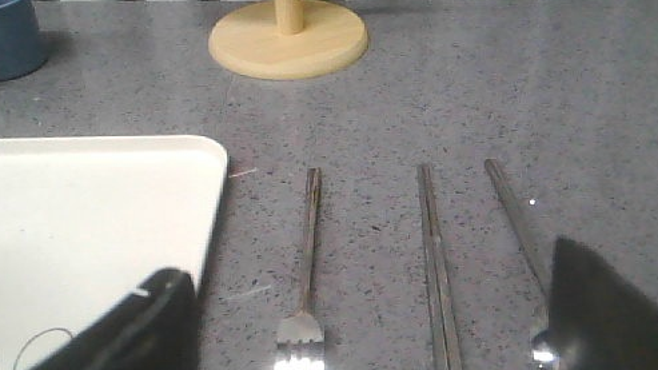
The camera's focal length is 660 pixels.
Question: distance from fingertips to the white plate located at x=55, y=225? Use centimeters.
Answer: 36 cm

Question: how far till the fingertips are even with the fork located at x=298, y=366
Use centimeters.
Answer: 17 cm

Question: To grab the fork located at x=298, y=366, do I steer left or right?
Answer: left

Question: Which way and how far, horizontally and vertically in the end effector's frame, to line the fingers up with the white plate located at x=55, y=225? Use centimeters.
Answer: 20 cm left; 13 cm down

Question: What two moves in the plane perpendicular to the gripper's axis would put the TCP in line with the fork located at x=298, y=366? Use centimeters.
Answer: 4 cm left; 16 cm down

